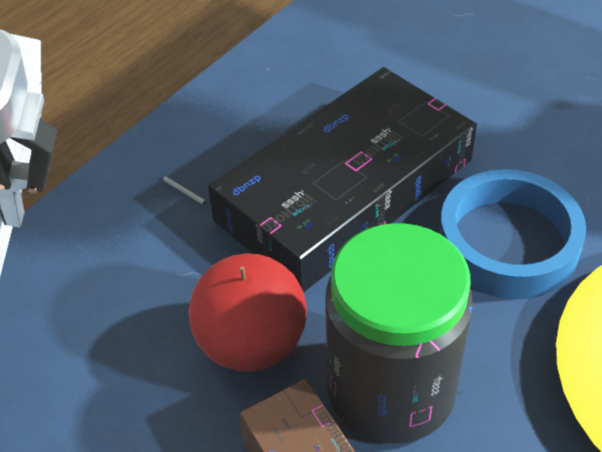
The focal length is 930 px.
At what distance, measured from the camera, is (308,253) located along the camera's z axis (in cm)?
58.7

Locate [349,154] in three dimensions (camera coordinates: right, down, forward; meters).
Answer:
(0.034, -0.049, 0.642)

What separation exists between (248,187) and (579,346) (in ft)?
0.772

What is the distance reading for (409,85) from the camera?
688 millimetres

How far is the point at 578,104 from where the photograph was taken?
0.725m

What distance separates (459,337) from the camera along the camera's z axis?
1.560ft

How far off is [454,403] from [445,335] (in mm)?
94

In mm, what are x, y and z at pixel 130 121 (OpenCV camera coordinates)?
(-381, -234, 2076)

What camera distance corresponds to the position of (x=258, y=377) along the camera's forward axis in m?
0.571

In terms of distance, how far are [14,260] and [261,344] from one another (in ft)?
0.685

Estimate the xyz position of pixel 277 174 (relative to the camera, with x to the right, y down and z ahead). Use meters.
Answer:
(-0.016, -0.035, 0.632)

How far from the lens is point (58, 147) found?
6.651 ft

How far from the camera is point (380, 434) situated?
527mm

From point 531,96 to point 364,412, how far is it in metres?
0.334

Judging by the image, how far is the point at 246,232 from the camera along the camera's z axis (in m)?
0.623

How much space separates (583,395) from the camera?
0.539 metres
